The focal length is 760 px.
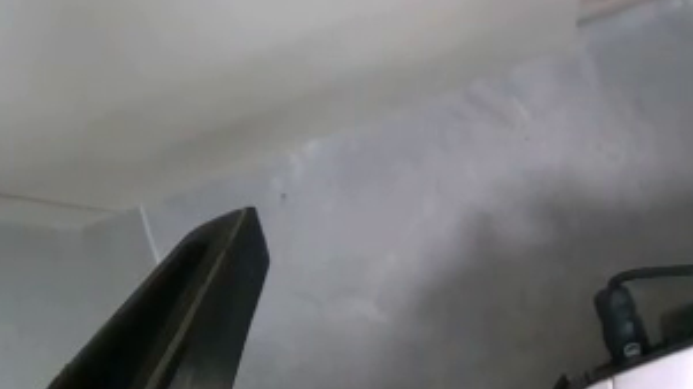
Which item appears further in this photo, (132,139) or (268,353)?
(268,353)

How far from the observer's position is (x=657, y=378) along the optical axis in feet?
1.376

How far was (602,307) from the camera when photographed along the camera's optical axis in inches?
18.50

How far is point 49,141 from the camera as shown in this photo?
0.467 m

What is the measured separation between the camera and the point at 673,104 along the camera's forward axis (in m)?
0.649

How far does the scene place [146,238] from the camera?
757mm

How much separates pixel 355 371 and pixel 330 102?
0.912 ft

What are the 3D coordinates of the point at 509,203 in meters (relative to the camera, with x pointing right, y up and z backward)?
(0.150, -0.008, -0.680)

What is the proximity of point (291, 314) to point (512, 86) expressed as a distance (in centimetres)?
29.6

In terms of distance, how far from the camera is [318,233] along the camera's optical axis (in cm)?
72.0

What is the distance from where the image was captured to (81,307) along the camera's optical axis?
63.6 centimetres

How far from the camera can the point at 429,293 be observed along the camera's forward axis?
0.692 m

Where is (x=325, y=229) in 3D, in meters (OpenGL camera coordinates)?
(-0.017, -0.033, -0.719)

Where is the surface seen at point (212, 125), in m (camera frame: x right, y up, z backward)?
(-0.085, 0.044, -0.530)

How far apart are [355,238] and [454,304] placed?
0.365 feet

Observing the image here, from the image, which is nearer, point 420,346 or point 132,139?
point 132,139

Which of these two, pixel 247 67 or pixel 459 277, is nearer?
pixel 247 67

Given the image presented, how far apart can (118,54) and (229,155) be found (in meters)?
0.223

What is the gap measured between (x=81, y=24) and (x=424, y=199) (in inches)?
15.82

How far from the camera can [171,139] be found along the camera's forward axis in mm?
531

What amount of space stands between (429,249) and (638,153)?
0.694ft
